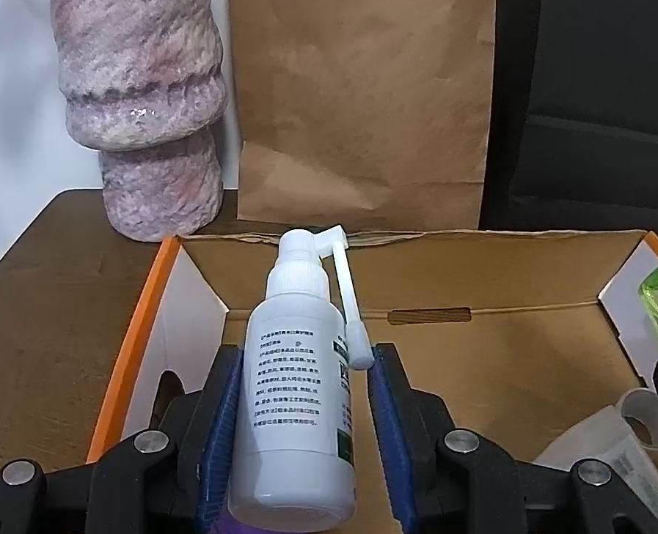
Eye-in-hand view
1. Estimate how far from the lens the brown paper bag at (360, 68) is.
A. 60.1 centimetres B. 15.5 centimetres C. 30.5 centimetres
C
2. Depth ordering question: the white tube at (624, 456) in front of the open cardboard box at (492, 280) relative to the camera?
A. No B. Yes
B
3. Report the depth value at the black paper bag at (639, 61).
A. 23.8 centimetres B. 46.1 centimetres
A
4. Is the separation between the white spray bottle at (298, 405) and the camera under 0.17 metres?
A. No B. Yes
B
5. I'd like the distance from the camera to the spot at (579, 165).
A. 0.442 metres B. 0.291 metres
B
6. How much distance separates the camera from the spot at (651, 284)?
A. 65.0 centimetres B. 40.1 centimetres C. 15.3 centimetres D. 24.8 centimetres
C
